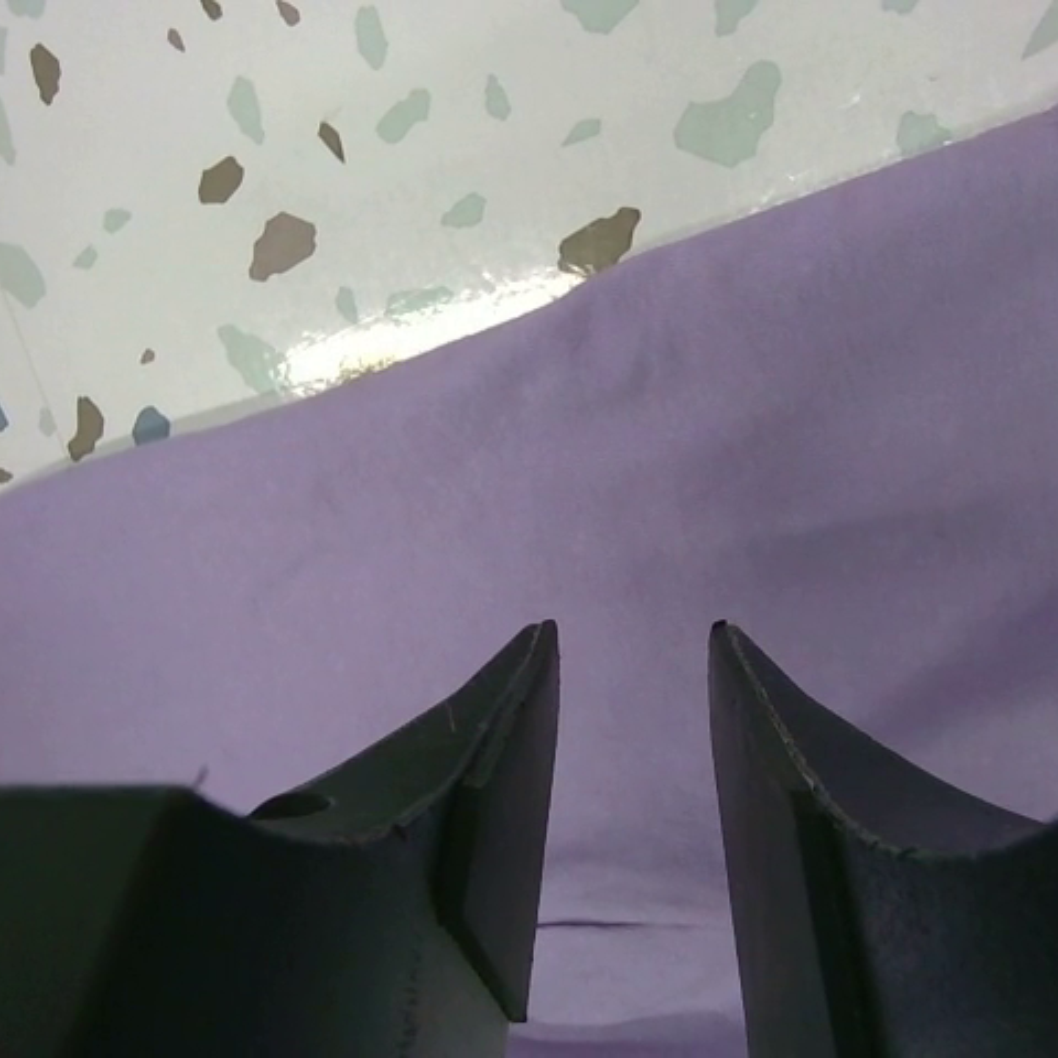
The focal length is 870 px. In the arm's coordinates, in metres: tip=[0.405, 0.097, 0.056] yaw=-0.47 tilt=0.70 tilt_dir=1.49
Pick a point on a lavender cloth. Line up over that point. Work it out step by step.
Lavender cloth: pixel (922, 424)
Where the gripper would land: (694, 579)
Gap right in the image ≈ 0.045 m
Gap up in the image ≈ 0.035 m
Image right, in the arm's axes = (cos(yaw), sin(yaw)) = (cos(-0.47), sin(-0.47)) = (0.892, -0.453)
Image up, in the arm's axes = (-sin(yaw), cos(yaw)) = (0.453, 0.892)
Move = gap right × image right + gap up × image up = 0.045 × (0.892, -0.453) + 0.035 × (0.453, 0.892) = (0.056, 0.011) m
Goal = tip + move = (0.405, 0.097) + (0.056, 0.011) = (0.461, 0.108) m
Distance to move = √(0.056² + 0.011²) = 0.057 m
Already lined up (within 0.02 m)? 0.057 ≥ 0.02, so no
